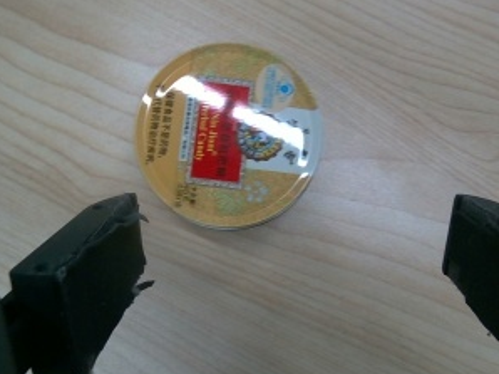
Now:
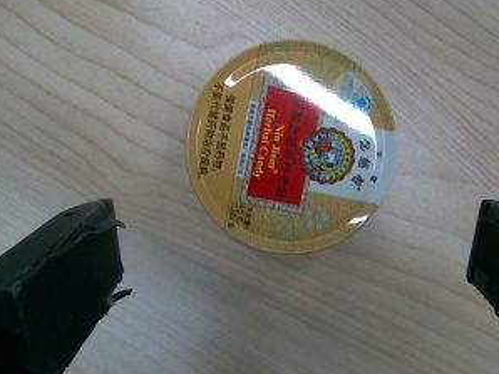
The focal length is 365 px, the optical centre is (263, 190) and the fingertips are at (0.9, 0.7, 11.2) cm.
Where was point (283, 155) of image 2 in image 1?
[220, 139]
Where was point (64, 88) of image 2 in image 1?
[36, 109]
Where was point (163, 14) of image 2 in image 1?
[120, 42]
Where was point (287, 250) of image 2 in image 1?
[231, 224]
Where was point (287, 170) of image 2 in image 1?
[224, 151]
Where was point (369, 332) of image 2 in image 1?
[332, 314]
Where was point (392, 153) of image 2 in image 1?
[318, 129]
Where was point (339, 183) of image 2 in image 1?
[272, 159]
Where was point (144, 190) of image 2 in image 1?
[107, 191]
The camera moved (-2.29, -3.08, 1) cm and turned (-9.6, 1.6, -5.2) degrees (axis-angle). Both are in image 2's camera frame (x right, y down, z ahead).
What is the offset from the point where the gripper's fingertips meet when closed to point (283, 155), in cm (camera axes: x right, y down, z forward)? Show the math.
In image 1: (220, 139)
Lens distortion: small
With the camera's turn undone = (220, 139) rotated by (9.6, -1.6, 5.2) degrees = (216, 70)
Disparity in y = 70 - 155 = -85 px
Pixels from centre = 70 - 190 = -120 px
Depth = (focal length · move down - pixels from centre · move ahead) / disparity = (365 · (-3.08) - (-120) · 1) / (-85) = (-1124.2 - (-120)) / (-85) = -1004.2 / (-85) = 11.8 cm
Right of the camera = (x - centre x) · depth / focal length = (283 - 263) · 11.8 / 365 = 0.6 cm
Down from the camera = (y - centre y) · depth / focal length = (155 - 190) · 11.8 / 365 = -1.1 cm
From the fingertips = (right, down, depth) - fingertips = (0.6, -1.1, 11.8) - (0.9, 0.7, 11.2) = (-0.3, -1.8, 0.6) cm
Is that point where the fingertips would close? maybe
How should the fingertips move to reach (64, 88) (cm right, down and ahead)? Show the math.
In image 1: (36, 109)
Lens distortion: small
With the camera's turn undone = (36, 109) rotated by (9.6, -1.6, 5.2) degrees = (19, 17)
Disparity in y = 17 - 88 = -71 px
Pixels from centre = 17 - 190 = -173 px
Depth = (focal length · move down - pixels from centre · move ahead) / disparity = (365 · (-3.08) - (-173) · 1) / (-71) = (-1124.2 - (-173)) / (-71) = -951.2 / (-71) = 13.4 cm
Right of the camera = (x - centre x) · depth / focal length = (64 - 263) · 13.4 / 365 = -7.3 cm
Down from the camera = (y - centre y) · depth / focal length = (88 - 190) · 13.4 / 365 = -3.7 cm
From the fingertips = (right, down, depth) - fingertips = (-7.3, -3.7, 13.4) - (0.9, 0.7, 11.2) = (-8.2, -4.4, 2.2) cm
Is that point where the fingertips would close? no
